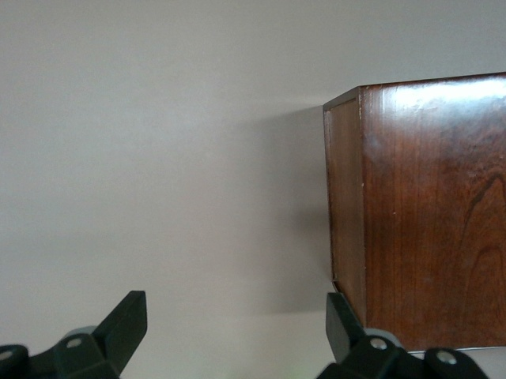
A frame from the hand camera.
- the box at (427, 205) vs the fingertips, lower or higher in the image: higher
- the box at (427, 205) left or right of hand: right
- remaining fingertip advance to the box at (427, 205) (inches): 8
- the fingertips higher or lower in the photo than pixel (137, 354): higher
